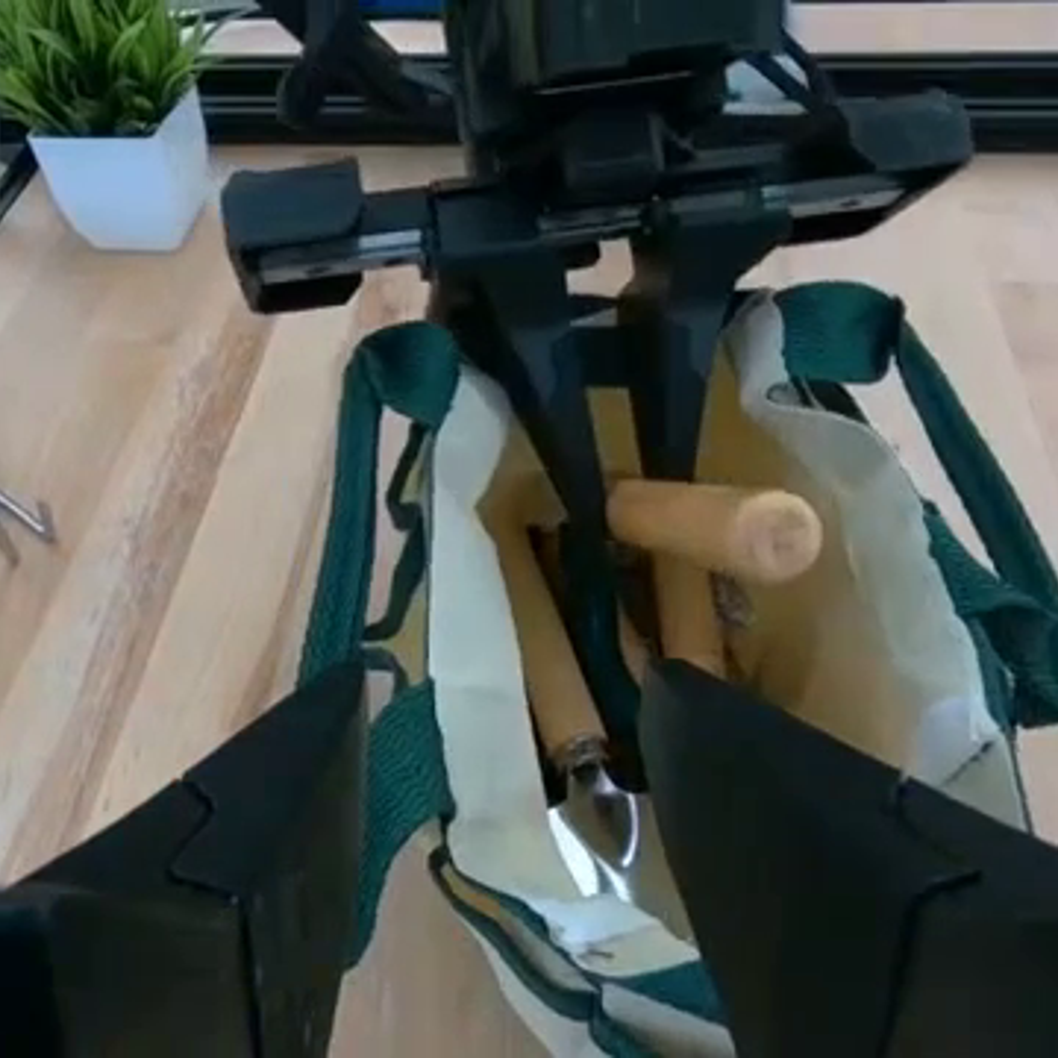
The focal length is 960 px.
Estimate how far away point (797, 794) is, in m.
0.072
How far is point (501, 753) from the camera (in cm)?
17.4
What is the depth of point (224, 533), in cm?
37.8
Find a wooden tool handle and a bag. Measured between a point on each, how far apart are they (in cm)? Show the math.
Wooden tool handle: at (742, 530), depth: about 18.3 cm
Bag: at (918, 636), depth: about 18.0 cm
Difference in the image plane: about 3.8 cm
Depth difference = 18.3 - 18.0 = 0.3 cm
Distance = sqrt(difference in the image plane^2 + depth difference^2) = sqrt(3.8^2 + 0.3^2) = 3.8 cm
